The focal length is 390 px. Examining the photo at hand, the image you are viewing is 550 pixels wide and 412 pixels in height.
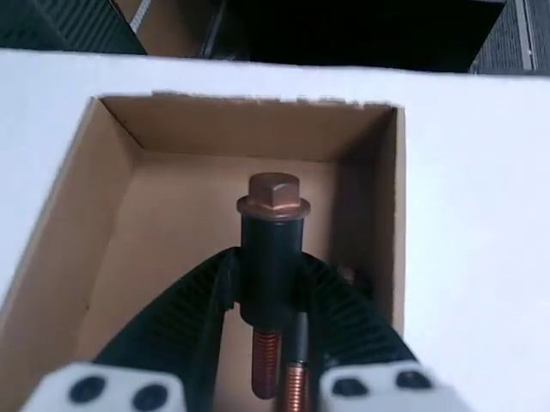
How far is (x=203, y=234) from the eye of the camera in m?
0.227

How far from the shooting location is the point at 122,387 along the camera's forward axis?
0.074 meters

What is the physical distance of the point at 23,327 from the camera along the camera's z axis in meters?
0.169

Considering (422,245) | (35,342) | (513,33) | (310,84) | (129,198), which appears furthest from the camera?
(513,33)

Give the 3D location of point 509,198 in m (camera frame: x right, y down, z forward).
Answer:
(0.125, -0.004, 0.216)

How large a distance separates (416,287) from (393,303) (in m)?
0.061

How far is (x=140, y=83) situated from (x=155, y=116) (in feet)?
0.292

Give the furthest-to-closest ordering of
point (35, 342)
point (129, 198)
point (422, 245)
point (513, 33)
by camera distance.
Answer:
point (513, 33) > point (129, 198) > point (422, 245) > point (35, 342)

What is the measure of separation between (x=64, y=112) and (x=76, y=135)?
110 mm

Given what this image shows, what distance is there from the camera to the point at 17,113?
0.297m

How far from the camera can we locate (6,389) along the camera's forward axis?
158mm

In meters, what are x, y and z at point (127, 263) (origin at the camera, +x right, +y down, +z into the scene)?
(-0.090, 0.033, 0.225)

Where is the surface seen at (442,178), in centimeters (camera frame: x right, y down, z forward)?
(9.3, -1.6, 22.6)

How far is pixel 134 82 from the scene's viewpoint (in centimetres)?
29.6

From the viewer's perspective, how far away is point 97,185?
211mm

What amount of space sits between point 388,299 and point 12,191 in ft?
0.839

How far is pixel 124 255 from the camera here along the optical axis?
0.745 feet

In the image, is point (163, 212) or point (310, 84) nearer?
point (163, 212)

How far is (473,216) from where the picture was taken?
8.42 inches

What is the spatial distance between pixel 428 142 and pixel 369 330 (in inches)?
6.78

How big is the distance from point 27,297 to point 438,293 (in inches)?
7.63

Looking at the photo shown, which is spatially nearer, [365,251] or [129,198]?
[365,251]
